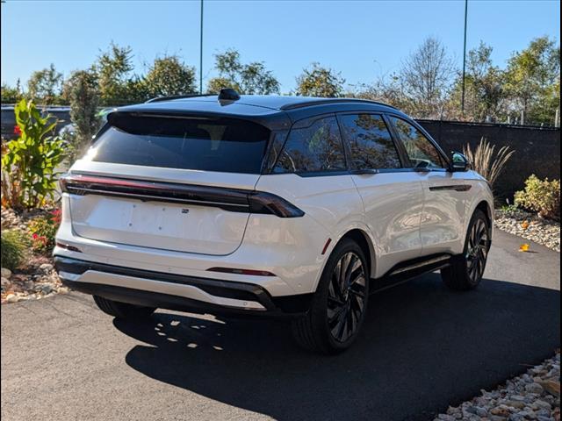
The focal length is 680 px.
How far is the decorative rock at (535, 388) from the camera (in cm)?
440.2
